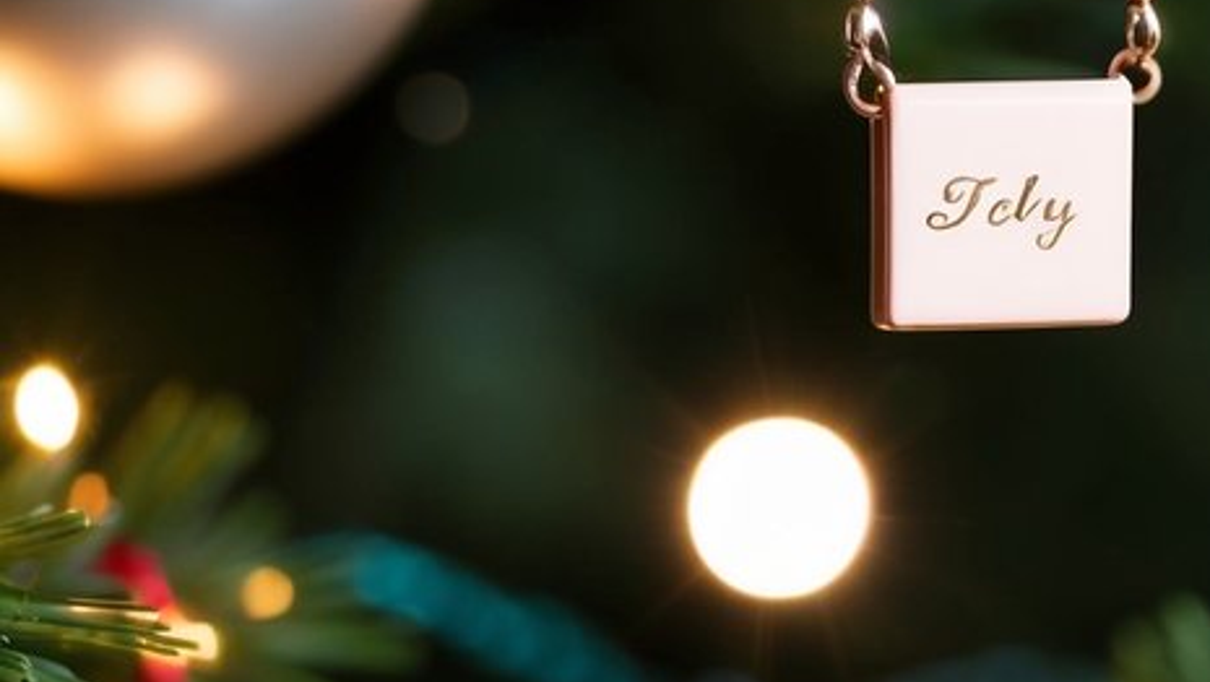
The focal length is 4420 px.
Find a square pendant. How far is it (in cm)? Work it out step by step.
Pixel: (1005, 204)
Opposite edges: (875, 256), (1130, 152)
Apparent size = √((1130 - 875)² + (256 - 152)²) = 275 px
Actual size ≈ 2.6 cm
Depth = focal length × actual size / apparent size = 4420 × 2.6 / 275 = 41.8 cm
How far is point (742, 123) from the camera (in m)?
0.568
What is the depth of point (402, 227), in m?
0.565
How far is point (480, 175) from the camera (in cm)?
56.8
